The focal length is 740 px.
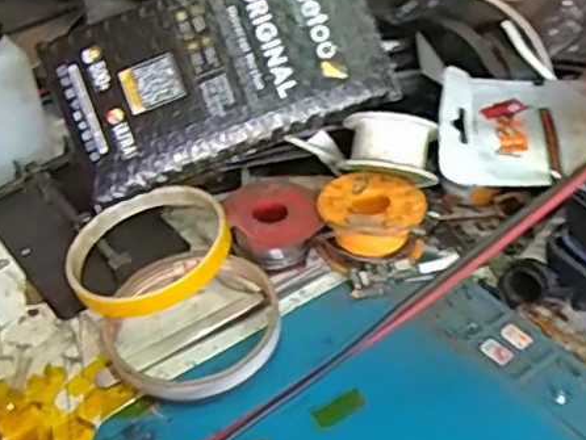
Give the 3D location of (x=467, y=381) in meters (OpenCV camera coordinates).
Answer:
(0.077, 0.072, 0.332)

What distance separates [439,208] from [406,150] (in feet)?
0.133

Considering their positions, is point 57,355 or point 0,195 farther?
point 0,195

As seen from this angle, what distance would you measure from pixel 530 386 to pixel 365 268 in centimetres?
9.4

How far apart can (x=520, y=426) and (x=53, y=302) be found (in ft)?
0.753

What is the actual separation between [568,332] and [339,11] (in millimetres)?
196

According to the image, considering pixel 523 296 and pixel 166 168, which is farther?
pixel 166 168

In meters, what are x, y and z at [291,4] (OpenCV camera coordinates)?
(-0.001, -0.113, 0.387)

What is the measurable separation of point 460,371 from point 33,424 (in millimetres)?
192

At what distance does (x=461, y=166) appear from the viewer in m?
0.382

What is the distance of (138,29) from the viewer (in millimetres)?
386

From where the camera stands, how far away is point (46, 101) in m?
0.522

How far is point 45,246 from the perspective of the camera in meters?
0.400

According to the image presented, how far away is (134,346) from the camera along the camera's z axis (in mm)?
348

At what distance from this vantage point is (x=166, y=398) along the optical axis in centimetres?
31.9

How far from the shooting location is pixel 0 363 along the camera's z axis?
0.343 m

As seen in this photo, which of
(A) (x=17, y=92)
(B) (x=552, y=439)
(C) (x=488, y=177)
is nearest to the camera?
(B) (x=552, y=439)

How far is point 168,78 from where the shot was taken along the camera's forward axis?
0.385 meters

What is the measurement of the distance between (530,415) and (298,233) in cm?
13.4

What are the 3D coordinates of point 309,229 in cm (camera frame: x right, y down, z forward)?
(0.8, 0.5, 37.2)

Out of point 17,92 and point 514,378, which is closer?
point 514,378

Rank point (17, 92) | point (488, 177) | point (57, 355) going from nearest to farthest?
1. point (57, 355)
2. point (488, 177)
3. point (17, 92)

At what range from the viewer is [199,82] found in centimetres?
38.5
